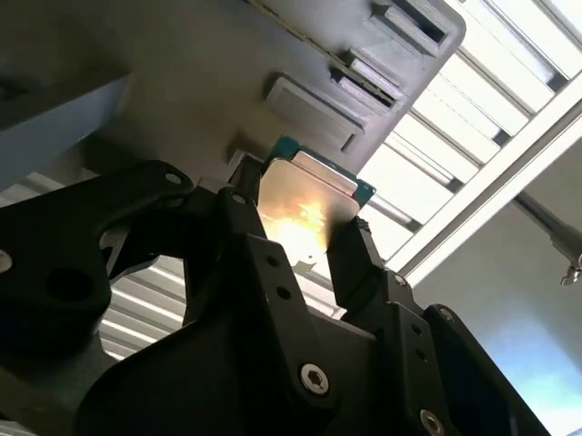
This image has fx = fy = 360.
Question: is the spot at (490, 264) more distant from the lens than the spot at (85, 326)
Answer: yes

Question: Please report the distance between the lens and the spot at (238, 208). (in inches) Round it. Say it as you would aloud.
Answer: four inches

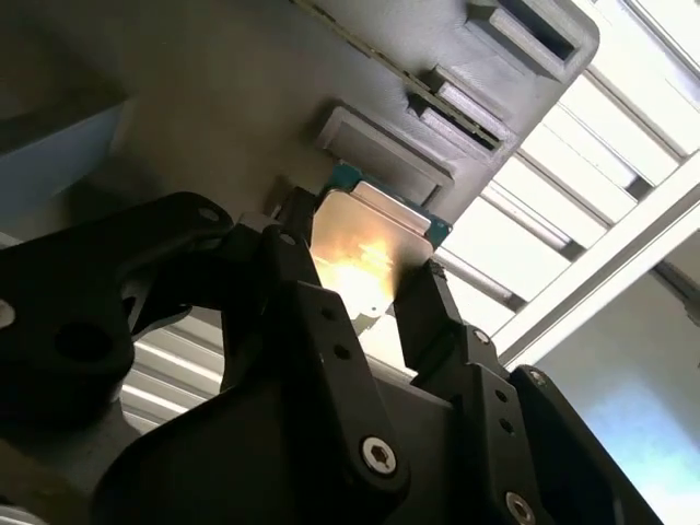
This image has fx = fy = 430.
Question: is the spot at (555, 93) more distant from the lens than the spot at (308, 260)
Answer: yes

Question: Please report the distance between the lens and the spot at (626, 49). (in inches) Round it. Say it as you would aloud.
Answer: seven inches

